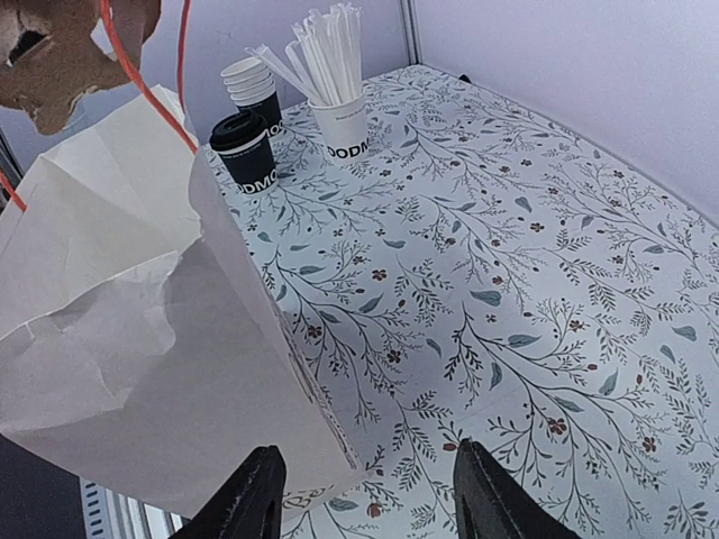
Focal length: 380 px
Is the distance from the camera to the point at [424, 467] smaller than the distance from the camera to the point at [661, 235]? Reply YES or NO.
=> YES
Any idea how far the point at [384, 246] is from the point at [424, 467]?
=> 257mm
Tell me the distance from the camera to the point at [301, 29].
=> 495mm
Does the point at [622, 428] sit beyond the 110mm mark from the camera? Reply YES or NO.
=> YES
Is the camera more than 210mm away from the point at [384, 246]? Reply YES or NO.
=> YES
Judge whether the point at [188, 39] lies more than 1200mm away from the camera. Reply YES or NO.
=> NO
Tell me the distance from the viewpoint to the point at [562, 240].
=> 407mm
